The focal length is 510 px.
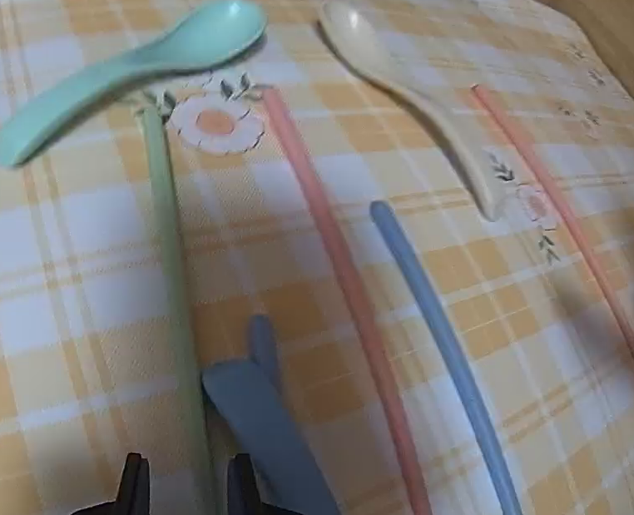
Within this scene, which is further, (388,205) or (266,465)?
(388,205)

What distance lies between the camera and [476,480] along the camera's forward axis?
164 millimetres

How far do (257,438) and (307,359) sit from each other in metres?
0.037

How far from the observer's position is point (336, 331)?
0.573 ft

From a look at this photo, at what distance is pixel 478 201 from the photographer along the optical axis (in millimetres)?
245

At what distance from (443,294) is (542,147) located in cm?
17.0

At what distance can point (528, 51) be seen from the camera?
40.7cm

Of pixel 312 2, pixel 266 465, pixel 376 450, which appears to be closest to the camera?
pixel 266 465

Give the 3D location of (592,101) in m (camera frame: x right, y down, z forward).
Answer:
(0.263, -0.150, 0.412)

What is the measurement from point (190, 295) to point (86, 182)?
59mm

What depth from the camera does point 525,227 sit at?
0.252m

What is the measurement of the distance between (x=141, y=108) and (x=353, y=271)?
0.109m

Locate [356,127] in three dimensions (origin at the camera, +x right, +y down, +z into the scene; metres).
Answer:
(0.021, -0.062, 0.241)

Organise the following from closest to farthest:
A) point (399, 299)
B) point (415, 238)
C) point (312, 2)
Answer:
point (399, 299) → point (415, 238) → point (312, 2)

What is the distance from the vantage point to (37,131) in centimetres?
16.3

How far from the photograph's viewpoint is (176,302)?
0.519ft

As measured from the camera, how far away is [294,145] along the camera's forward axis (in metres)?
0.218

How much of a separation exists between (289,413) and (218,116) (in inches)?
5.07

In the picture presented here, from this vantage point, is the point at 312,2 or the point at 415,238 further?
the point at 312,2

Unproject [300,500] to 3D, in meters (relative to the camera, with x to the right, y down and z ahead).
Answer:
(-0.002, 0.062, 0.122)

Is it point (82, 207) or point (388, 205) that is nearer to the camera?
point (82, 207)

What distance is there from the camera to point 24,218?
6.09 inches

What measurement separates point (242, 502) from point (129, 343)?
2.86 inches
